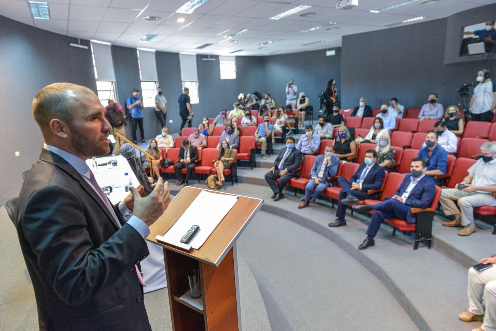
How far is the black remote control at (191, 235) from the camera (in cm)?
136.3
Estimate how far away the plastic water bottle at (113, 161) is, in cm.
494.1
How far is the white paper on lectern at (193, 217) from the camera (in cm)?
146.1
